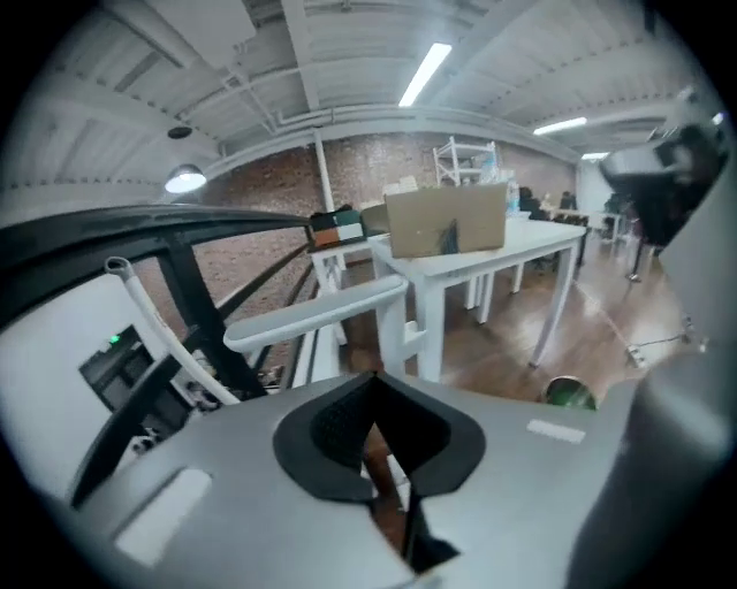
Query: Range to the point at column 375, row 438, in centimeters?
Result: That's 66.7 cm.
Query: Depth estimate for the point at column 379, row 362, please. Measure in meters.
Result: The point at column 379, row 362 sits about 1.099 m away.
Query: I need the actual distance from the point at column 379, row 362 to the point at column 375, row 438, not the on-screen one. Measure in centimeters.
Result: That's roughly 48.4 cm.
